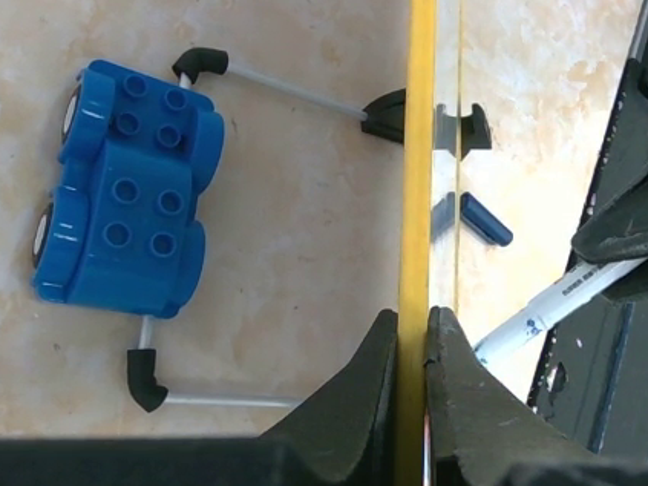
**Question:** Which half of the picture would contain the blue block at column 120, row 258, right or left, after a flip that keeps the top and bottom edges where they are?
**Answer:** right

**Question:** Would the blue block at column 120, row 258 be on the right or left hand side of a person facing the camera head-on?
**Answer:** right

